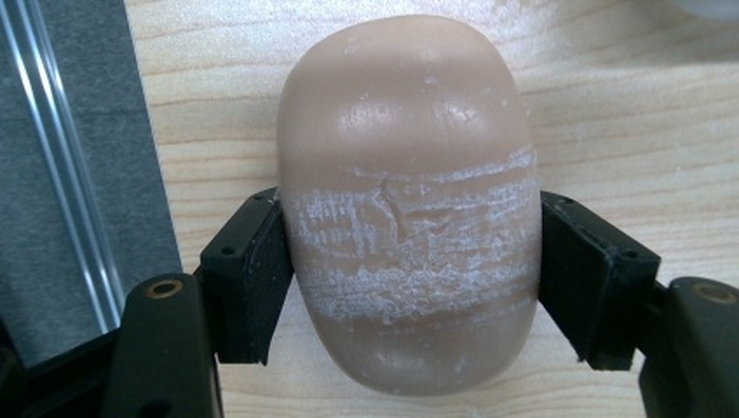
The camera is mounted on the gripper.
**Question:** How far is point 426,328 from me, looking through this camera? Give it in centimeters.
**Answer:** 7.3 centimeters.

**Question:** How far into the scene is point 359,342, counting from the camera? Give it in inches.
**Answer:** 3.0 inches.

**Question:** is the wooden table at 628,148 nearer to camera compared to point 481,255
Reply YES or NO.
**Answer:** NO.

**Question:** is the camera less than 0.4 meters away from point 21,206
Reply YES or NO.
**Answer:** NO.

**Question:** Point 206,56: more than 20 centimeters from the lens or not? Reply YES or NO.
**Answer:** NO.

